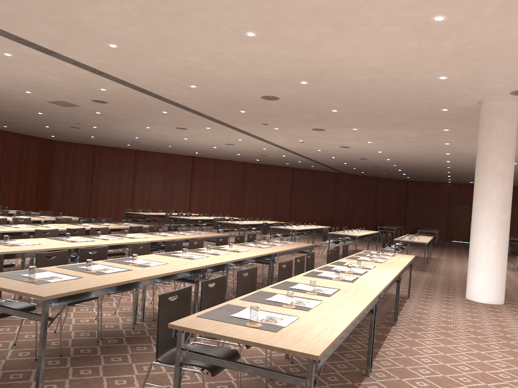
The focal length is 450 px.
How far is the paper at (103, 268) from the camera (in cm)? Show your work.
Edge pixels: (79, 266), (122, 271)
Actual span: about 43.0 cm
Span in the image = sqrt((122 - 79)^2 + (271 - 266)^2) = 43 px
Depth = focal length * actual span / span in the image = 450 * 43.0 / 43 = 450.0 cm
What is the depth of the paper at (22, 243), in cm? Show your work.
Edge pixels: (0, 243), (39, 243)
Actual span: about 52.4 cm
Span in the image = 39 - 0 = 39 px
Depth = focal length * actual span / span in the image = 450 * 52.4 / 39 = 604.6 cm
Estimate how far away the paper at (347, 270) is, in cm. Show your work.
Edge pixels: (334, 267), (367, 272)
Actual span: about 42.7 cm
Span in the image = sqrt((367 - 334)^2 + (272 - 267)^2) = 33 px
Depth = focal length * actual span / span in the image = 450 * 42.7 / 33 = 582.3 cm
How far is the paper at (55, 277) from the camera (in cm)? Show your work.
Edge pixels: (35, 276), (79, 278)
Actual span: about 37.3 cm
Span in the image = sqrt((79 - 35)^2 + (278 - 276)^2) = 44 px
Depth = focal length * actual span / span in the image = 450 * 37.3 / 44 = 381.5 cm
